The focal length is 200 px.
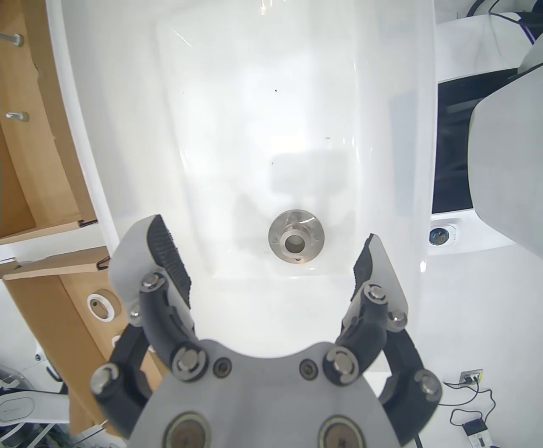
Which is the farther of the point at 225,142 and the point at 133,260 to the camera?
the point at 225,142

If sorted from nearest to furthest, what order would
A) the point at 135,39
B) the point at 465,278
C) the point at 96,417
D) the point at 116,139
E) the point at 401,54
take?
the point at 401,54 → the point at 135,39 → the point at 116,139 → the point at 96,417 → the point at 465,278

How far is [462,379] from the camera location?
3.406 ft

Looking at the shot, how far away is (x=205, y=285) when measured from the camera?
256 mm

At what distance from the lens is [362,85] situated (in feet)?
0.53

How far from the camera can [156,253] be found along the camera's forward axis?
9.5 centimetres

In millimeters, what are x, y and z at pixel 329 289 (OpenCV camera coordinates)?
(72, 70, 224)

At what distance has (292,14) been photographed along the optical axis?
0.510 ft

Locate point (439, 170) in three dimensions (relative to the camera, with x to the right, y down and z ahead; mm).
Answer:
(486, -156, 542)

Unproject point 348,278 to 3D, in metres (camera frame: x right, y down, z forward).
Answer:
(0.089, 0.056, 0.216)

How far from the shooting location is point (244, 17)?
16.3 cm

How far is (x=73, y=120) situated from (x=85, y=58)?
159mm

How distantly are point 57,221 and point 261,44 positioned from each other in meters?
0.35

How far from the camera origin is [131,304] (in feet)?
0.28

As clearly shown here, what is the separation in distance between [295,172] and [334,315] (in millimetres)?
168

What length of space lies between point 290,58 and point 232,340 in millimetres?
323

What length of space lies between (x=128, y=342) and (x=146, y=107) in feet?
0.73

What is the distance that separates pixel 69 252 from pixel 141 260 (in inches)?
11.99

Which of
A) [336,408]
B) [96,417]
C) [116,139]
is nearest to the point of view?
[336,408]

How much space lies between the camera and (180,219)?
235mm

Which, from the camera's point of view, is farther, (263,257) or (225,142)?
(263,257)

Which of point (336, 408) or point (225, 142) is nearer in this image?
point (336, 408)

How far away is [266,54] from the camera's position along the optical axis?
168 millimetres
